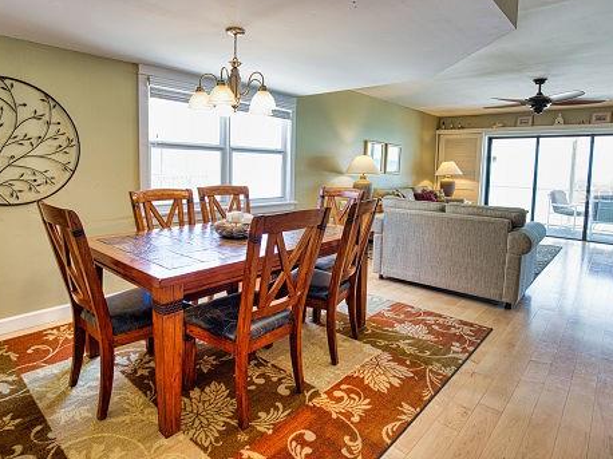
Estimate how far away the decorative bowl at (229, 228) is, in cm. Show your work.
Edge pixels: (213, 227), (249, 231)
Physical span ≈ 22.5 cm
Span in the image = √((249 - 213)² + (231 - 227)²) = 36 px
Focal length ≈ 370 px
Depth = focal length × physical span / span in the image = 370 × 22.5 / 36 = 231.2 cm
